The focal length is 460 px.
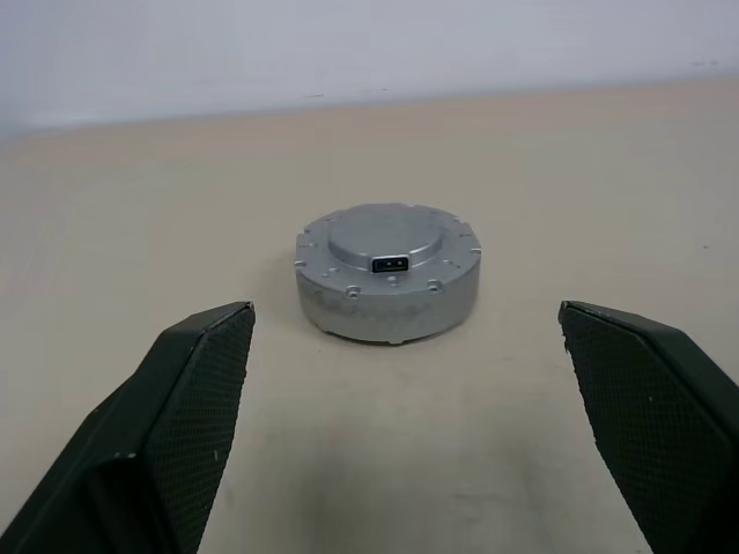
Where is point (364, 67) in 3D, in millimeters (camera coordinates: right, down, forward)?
(-6, -279, 604)

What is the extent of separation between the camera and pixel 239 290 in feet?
0.749

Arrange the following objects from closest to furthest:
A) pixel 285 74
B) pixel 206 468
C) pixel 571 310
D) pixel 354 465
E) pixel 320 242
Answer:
1. pixel 206 468
2. pixel 571 310
3. pixel 354 465
4. pixel 320 242
5. pixel 285 74

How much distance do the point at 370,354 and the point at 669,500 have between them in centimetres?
12.5

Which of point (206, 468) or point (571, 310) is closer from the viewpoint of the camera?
point (206, 468)

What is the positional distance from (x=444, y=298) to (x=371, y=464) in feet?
0.241

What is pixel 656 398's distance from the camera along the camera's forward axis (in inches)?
2.73

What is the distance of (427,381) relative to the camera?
16.9 cm

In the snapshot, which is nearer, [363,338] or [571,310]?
[571,310]

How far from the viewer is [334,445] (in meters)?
0.146

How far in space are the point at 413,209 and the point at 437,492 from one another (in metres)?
0.133

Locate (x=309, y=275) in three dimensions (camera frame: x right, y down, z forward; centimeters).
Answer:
(-2.5, 0.0, 19.3)

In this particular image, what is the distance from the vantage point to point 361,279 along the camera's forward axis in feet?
0.618

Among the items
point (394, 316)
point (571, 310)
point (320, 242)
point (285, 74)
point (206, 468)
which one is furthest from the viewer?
point (285, 74)

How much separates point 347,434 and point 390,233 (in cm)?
9.1

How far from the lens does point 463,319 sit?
0.197 m

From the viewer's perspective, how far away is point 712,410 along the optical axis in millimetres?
60

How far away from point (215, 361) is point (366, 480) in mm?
79

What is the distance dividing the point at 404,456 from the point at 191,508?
0.088 m

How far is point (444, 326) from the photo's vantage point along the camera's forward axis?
0.196m

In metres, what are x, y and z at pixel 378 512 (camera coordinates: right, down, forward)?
(0.003, 0.068, 0.129)

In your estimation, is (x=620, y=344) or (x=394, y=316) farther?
(x=394, y=316)

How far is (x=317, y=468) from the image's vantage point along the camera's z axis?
13.8cm
